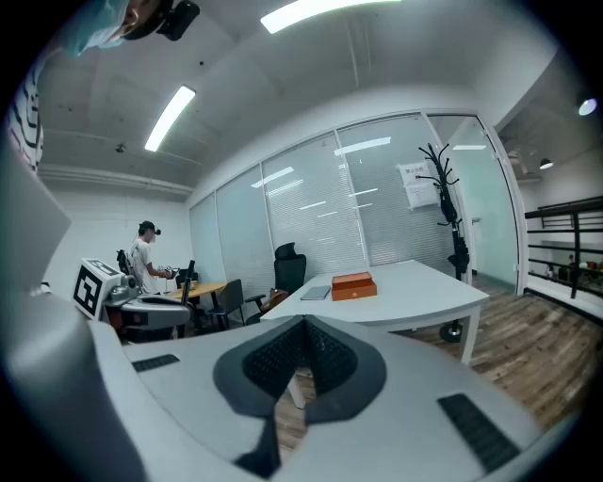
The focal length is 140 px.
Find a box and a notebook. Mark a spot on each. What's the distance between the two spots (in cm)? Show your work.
Box: pixel (344, 292), depth ≈ 70.8 cm
Notebook: pixel (318, 292), depth ≈ 89.7 cm
Difference in the image plane ≈ 13.0 cm
Depth difference = 89.7 − 70.8 = 18.9 cm
Distance = √(difference in the image plane² + depth difference²) = √(13.0² + 18.9²) = 22.9 cm
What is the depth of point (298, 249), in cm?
168.7
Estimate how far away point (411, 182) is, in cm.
117.4
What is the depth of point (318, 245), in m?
1.585
